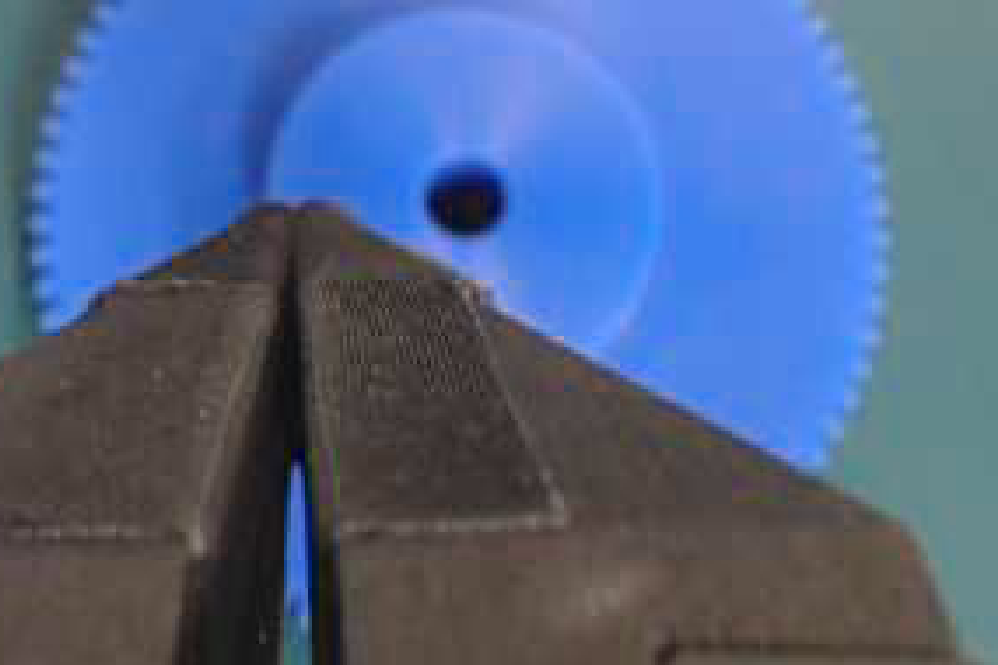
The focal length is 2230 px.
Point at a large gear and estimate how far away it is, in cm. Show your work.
Position in the image: (491, 36)
Opposite edges: (77, 35), (879, 183)
Size in the image = sqrt((879 - 77)^2 + (183 - 35)^2) = 816 px
Physical size: about 12.2 cm
Depth = focal length * physical size / size in the image = 2230 * 12.2 / 816 = 33.3 cm
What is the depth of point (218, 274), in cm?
14.3
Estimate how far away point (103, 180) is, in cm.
32.9
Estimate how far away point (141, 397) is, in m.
0.118
